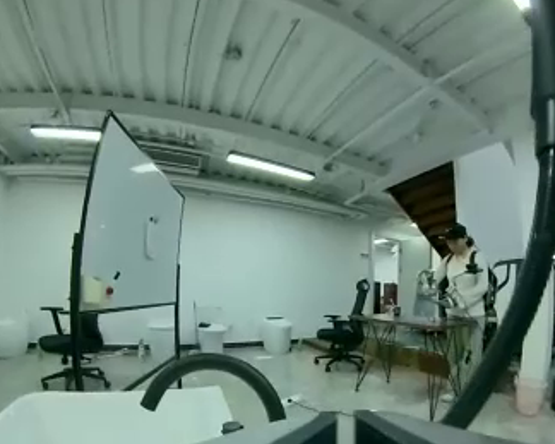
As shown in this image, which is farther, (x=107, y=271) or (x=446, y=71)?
(x=446, y=71)

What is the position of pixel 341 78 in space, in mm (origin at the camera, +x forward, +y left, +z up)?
(2416, -551, 1412)

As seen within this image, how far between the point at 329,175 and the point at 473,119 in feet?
7.22

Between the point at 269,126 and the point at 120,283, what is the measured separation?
258.5cm

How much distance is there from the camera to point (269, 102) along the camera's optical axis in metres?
2.89

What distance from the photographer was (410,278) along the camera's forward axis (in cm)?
433.4

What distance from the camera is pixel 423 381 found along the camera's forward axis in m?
2.13

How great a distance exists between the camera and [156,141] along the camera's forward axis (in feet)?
11.85

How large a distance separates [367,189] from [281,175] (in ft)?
4.76

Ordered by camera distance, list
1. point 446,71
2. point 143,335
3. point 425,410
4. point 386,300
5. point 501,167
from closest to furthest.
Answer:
point 425,410 < point 446,71 < point 501,167 < point 143,335 < point 386,300

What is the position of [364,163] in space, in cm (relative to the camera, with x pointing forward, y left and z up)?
(373.4, -122.9, 89.4)

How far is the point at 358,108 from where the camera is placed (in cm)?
279.4

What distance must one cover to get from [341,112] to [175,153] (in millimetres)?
2280

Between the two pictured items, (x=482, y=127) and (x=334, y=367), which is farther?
(x=334, y=367)

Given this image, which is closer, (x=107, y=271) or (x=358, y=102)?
(x=107, y=271)

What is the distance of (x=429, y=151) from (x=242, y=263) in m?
3.30

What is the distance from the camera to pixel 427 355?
7.882ft

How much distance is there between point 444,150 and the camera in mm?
2761

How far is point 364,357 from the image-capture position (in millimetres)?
3128

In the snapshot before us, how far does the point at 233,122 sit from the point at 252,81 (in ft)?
2.14

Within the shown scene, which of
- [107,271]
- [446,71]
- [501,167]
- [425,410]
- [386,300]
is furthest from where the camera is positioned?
[386,300]

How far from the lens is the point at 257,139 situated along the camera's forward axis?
3246mm

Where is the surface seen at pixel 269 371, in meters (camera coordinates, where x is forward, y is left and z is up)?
(2.752, 0.157, -1.731)
